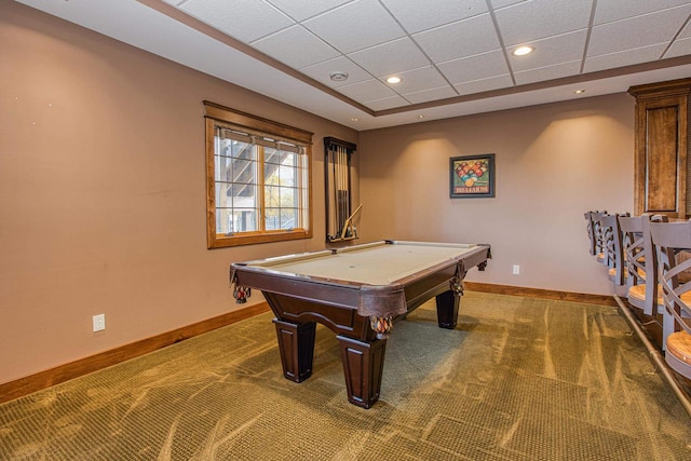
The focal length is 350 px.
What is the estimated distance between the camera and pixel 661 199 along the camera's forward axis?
149 inches

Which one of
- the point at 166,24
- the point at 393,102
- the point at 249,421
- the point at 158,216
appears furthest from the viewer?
the point at 393,102

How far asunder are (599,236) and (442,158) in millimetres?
2320

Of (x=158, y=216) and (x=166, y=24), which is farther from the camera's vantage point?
(x=158, y=216)

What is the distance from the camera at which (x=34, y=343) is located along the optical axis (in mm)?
2293

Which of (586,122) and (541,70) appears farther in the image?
(586,122)

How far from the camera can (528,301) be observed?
4.29 metres

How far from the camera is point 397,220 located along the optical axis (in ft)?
18.2

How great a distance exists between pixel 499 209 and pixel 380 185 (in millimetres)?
1846

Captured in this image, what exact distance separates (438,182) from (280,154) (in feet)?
7.71

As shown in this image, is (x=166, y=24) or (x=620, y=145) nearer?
(x=166, y=24)

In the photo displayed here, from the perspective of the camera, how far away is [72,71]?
2.46 m

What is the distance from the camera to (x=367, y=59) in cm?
320

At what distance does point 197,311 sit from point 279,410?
168 cm

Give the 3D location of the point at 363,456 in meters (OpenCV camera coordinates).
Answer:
(0.08, 1.05, 1.63)

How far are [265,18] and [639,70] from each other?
355cm

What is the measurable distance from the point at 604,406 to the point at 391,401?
1210 millimetres

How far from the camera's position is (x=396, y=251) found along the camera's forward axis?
340 cm

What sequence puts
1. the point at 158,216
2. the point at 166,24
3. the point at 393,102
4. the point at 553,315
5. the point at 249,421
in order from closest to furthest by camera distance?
the point at 249,421
the point at 166,24
the point at 158,216
the point at 553,315
the point at 393,102

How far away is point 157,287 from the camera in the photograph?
2986 millimetres

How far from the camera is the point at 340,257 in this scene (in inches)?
116

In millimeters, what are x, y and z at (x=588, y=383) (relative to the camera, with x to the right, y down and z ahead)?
(1580, 995, 2266)

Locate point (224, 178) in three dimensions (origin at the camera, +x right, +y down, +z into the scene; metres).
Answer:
(-1.26, -0.54, 3.63)
